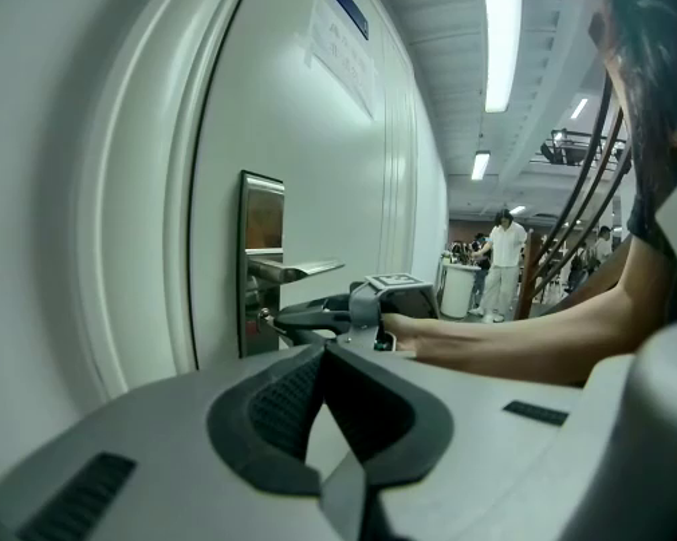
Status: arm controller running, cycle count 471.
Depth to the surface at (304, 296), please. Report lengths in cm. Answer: 36.5 cm
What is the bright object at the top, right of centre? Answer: A ceiling light
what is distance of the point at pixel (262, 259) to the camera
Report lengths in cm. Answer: 25.7 cm
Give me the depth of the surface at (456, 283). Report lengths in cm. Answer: 273.5 cm
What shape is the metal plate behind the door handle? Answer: A tall rectangle
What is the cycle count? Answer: The cycle count is 471.
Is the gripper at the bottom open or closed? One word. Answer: Closed
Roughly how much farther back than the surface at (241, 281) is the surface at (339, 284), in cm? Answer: 22.4 cm
